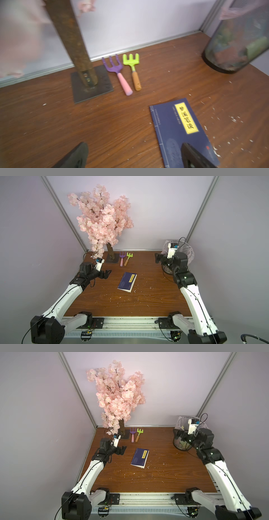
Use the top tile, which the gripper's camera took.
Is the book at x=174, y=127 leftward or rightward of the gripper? right
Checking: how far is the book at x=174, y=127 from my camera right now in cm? ~29.7 cm
